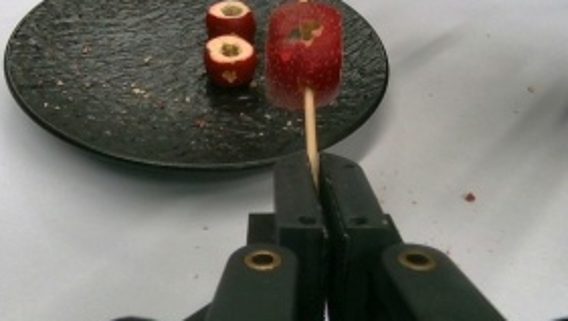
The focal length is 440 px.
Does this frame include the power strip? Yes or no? No.
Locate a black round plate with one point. 93,63
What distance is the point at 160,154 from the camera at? 18.5 cm.
